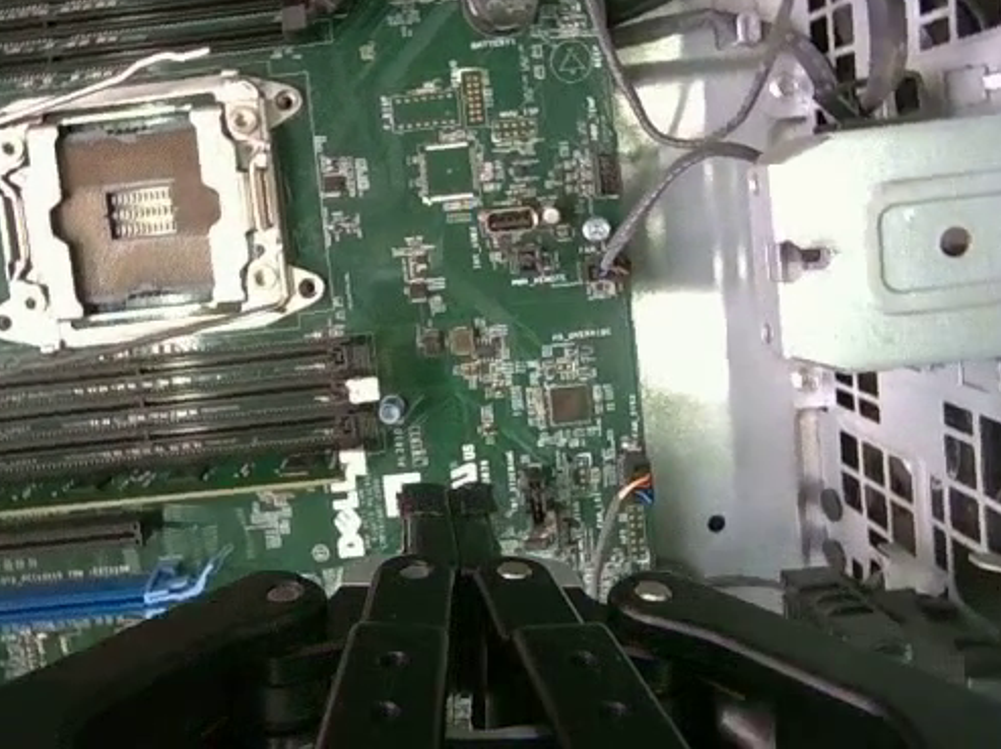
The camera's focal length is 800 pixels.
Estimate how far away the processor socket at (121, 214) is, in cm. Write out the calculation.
Actual size ≈ 8.3 cm
Edge pixels: (3, 229), (277, 195)
Apparent size = √((277 - 3)² + (229 - 195)²) = 276 px
Depth = focal length · actual size / apparent size = 800 · 8.3 / 276 = 24.1 cm
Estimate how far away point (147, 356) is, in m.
0.243
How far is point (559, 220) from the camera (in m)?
0.239
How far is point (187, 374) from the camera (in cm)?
24.2
